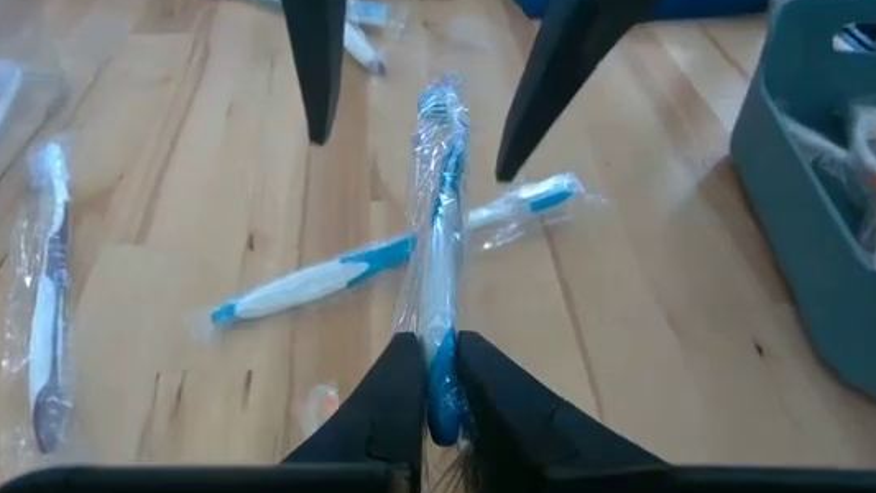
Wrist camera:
> What direction, left or right, puts the gripper in line with the grey bin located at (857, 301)? Answer in a sentence.
The answer is right.
> Where do I need to move, side to side and up and down, to be pointing at the toothbrush located at (50, 391), in mm? Answer in a sentence.
Adjust 142 mm to the left and 60 mm down.
> How far ahead, along the approach direction, is the toothbrush located at (50, 391) from the gripper fingers, in mm? Tell me briefly.
75 mm in the pointing direction.
> Along the gripper's pointing direction, would the grey bin lie beyond a 150 mm advance?
No
